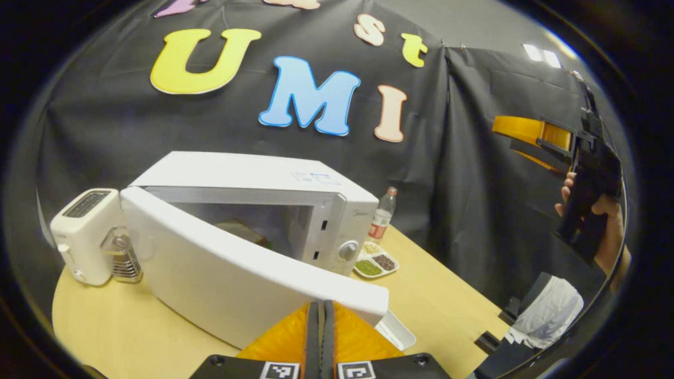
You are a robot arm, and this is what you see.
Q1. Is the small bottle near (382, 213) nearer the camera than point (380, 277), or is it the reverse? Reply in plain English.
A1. Point (380, 277) is nearer the lens.

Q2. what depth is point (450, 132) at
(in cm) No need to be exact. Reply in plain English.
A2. Looks like 98 centimeters.

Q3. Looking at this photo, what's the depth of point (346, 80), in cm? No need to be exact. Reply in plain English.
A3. Roughly 75 centimeters.

